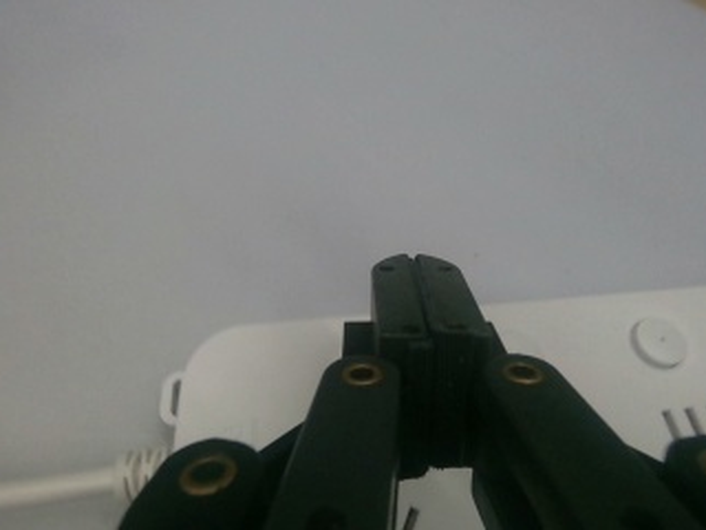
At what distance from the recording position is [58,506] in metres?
0.138

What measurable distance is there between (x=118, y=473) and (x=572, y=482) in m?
0.118

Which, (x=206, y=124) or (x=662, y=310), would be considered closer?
(x=662, y=310)

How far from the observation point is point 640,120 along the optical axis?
25.0cm

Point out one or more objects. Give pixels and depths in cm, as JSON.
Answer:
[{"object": "round buttons", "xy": [656, 341], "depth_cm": 13.9}]

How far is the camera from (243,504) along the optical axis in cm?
5.3

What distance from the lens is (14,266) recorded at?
18.2 cm

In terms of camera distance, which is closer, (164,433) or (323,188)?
(164,433)

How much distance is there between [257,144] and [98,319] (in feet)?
0.338

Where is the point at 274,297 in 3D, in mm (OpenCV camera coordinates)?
(-30, 12, 181)

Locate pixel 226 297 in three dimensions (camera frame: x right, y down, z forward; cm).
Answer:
(-4.8, 1.2, 18.0)

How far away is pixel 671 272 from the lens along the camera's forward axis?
0.650 ft

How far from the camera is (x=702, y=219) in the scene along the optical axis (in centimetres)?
21.5

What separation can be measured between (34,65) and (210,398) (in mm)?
219

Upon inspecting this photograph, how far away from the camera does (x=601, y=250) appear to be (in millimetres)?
202

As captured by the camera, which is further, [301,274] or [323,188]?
[323,188]

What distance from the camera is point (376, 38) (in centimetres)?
27.5

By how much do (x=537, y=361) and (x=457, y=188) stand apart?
152 mm
